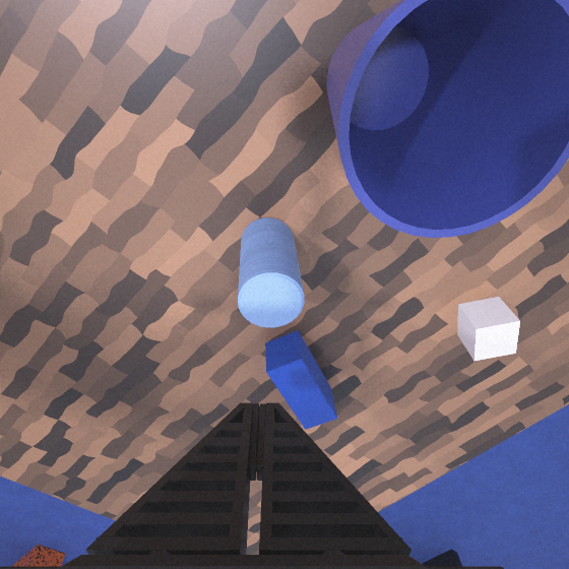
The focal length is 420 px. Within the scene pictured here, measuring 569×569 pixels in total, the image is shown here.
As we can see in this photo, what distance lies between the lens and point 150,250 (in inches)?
9.71

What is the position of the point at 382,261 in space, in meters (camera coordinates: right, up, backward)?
(0.061, 0.014, -0.260)

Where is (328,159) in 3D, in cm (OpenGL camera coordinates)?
(2.4, 6.7, -22.4)

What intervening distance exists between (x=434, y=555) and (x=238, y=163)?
91.50 inches

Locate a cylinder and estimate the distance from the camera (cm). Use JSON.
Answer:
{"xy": [269, 274], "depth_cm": 18.7}

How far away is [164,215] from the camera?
0.236m

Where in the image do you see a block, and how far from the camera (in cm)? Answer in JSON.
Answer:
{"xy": [300, 380], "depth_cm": 27.0}

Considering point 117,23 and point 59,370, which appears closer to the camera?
point 117,23

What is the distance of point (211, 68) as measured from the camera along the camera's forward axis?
0.650 ft

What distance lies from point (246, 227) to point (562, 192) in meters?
0.183

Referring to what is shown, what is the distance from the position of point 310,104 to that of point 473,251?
0.135m

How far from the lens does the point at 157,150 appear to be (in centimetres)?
21.7

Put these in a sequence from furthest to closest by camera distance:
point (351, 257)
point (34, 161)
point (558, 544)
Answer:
point (558, 544), point (351, 257), point (34, 161)

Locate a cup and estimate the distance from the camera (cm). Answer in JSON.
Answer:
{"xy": [452, 110], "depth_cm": 18.3}

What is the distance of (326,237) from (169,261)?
0.311 ft

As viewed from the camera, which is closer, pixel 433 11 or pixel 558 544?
pixel 433 11

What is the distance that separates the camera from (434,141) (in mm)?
185

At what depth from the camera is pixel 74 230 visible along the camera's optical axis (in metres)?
0.237

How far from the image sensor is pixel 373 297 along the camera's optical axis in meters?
0.274

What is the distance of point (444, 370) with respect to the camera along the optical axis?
31.4cm
